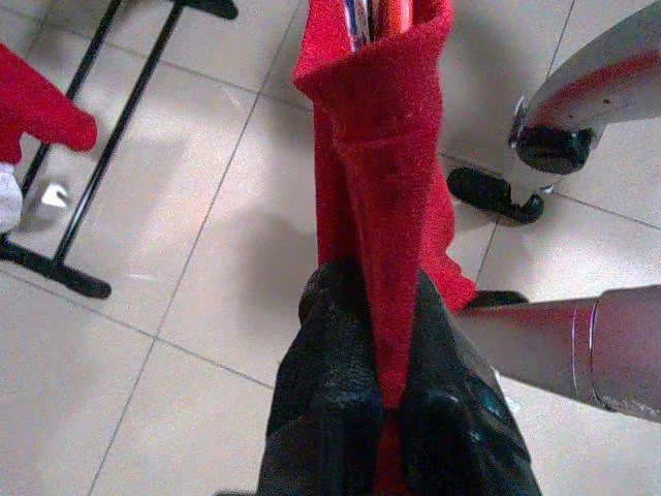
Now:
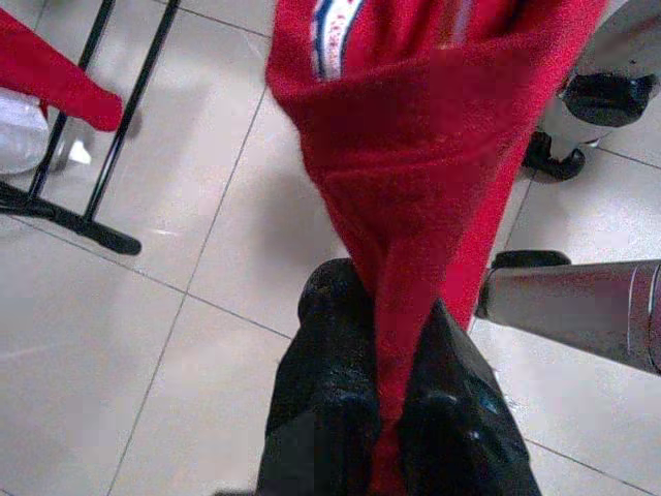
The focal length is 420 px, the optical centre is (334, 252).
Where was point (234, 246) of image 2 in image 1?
[207, 289]
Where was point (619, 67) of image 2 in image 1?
[560, 121]
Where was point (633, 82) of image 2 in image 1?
[574, 134]
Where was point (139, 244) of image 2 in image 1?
[109, 287]
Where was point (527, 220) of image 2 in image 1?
[492, 262]
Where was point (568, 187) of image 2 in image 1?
[529, 230]
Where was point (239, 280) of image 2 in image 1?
[211, 323]
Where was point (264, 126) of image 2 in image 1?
[240, 171]
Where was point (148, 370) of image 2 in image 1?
[112, 420]
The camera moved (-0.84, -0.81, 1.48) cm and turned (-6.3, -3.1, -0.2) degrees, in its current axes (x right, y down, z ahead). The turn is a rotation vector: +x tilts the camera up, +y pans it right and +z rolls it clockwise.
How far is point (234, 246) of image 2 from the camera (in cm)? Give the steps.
Same point in image 1: (207, 289)
Lens distortion: small
With the camera's turn undone = (207, 289) rotated by (6.3, 3.1, 0.2) degrees = (232, 242)
Disparity in y = 242 - 246 = -4 px, too small to triangulate
Estimated depth: about 85.1 cm
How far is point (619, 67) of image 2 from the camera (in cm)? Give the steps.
Same point in image 1: (560, 121)
Lens distortion: small
With the camera's turn undone = (560, 121) rotated by (6.3, 3.1, 0.2) degrees = (601, 64)
Disparity in x = 601 - 619 = -18 px
Pixels from centre = 601 - 334 = 267 px
Depth = (focal length * move right - pixels from centre * move ahead) / disparity = (420 * (-0.84) - 267 * 1.48) / (-18) = (-352.8 - 395.16) / (-18) = -747.96 / (-18) = 41.6 cm
